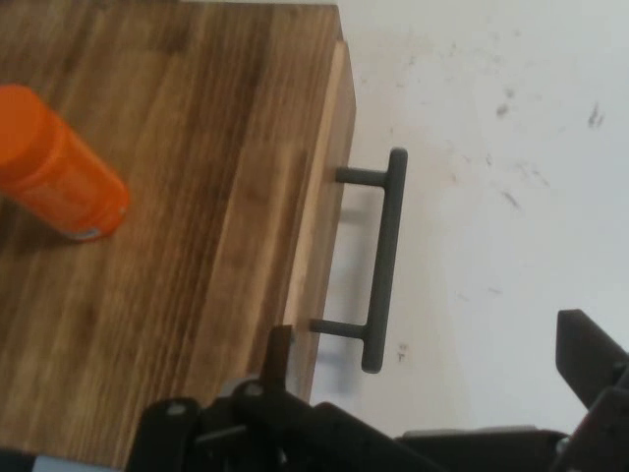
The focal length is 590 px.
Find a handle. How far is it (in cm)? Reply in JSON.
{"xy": [382, 260], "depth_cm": 44.7}
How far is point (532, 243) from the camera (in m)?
0.509
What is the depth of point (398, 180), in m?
0.473
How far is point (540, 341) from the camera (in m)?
0.477
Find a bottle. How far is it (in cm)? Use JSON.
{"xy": [60, 162], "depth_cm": 33.7}
